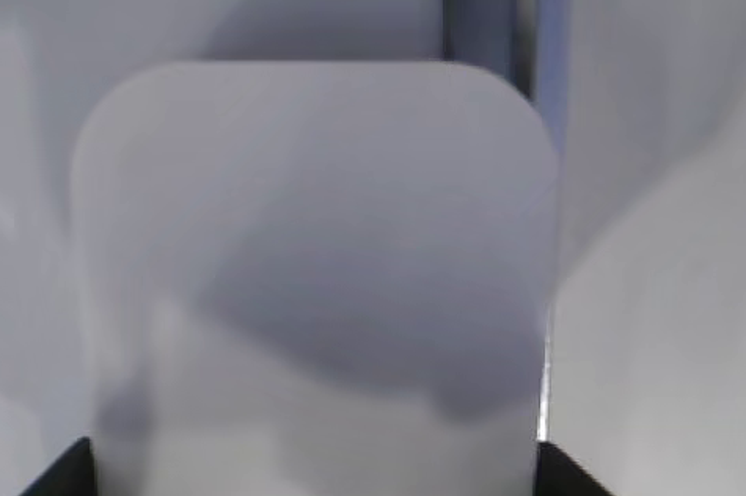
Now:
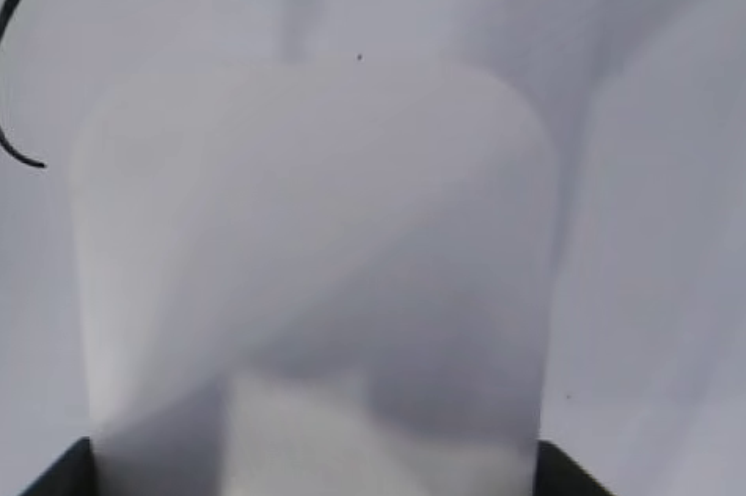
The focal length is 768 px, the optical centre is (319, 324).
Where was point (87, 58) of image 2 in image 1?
out of view
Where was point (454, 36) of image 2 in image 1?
out of view
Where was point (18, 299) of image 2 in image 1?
out of view
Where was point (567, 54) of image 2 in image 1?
out of view
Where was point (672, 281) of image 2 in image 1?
out of view
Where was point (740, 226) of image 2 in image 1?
out of view
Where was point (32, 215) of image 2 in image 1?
out of view
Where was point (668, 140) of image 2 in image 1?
out of view
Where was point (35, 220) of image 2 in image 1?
out of view
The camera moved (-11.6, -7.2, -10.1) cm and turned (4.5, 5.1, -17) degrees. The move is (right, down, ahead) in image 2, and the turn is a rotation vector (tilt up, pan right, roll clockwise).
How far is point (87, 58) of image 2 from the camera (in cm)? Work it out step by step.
Match in image 1: out of view, so can't triangulate
Depth ~ 19.4 cm
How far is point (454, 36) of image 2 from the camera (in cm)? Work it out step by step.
Match in image 1: out of view, so can't triangulate
Depth ~ 19.2 cm
